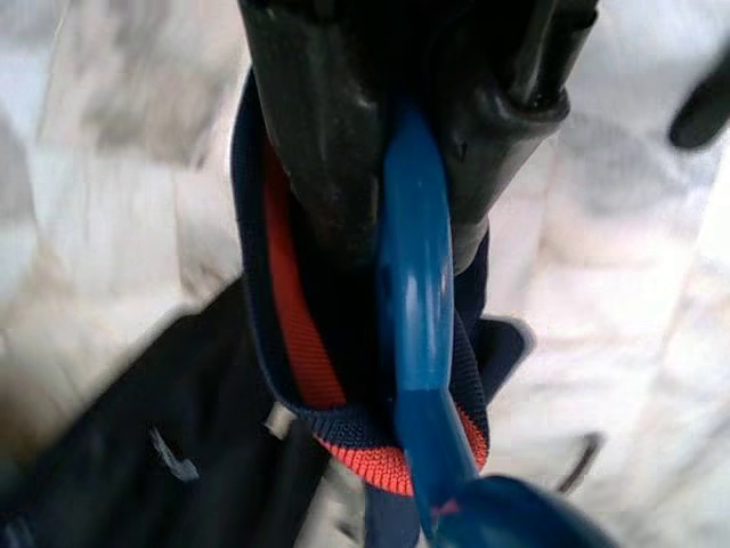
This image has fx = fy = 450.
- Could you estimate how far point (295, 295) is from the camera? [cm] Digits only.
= 8.2
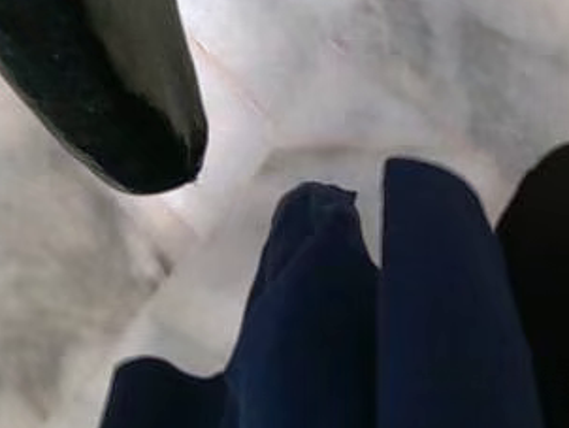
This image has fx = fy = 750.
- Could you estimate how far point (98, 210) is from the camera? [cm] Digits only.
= 71.2
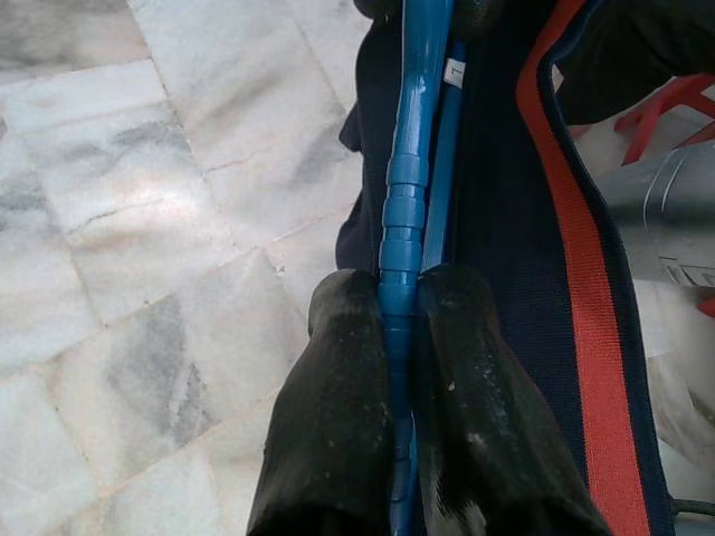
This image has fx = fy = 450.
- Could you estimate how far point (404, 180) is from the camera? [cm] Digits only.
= 10.1
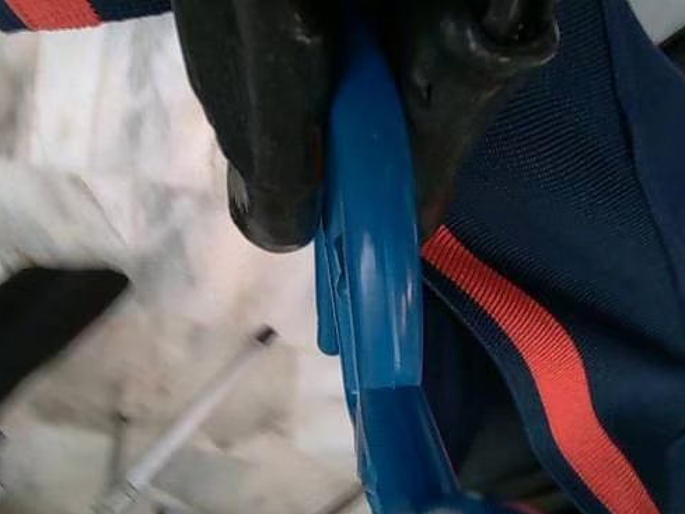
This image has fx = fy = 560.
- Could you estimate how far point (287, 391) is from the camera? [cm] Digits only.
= 109.1
